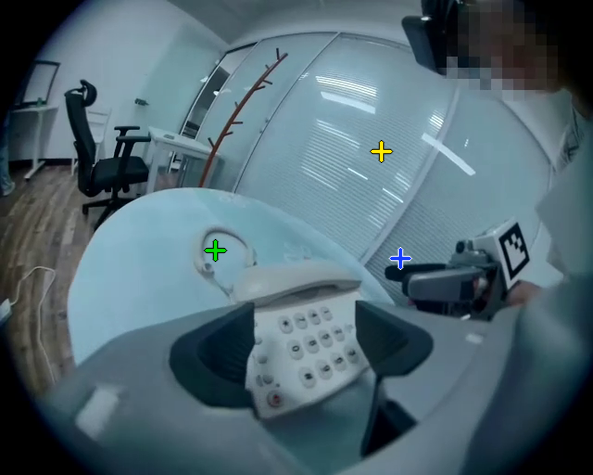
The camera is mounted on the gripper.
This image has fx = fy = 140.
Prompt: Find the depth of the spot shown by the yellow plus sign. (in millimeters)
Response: 662 mm or so.

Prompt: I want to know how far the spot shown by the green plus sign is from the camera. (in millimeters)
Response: 224 mm from the camera.

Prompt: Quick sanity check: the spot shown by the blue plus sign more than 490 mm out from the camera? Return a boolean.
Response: True

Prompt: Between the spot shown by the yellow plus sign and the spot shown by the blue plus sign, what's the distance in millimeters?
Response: About 624 mm.

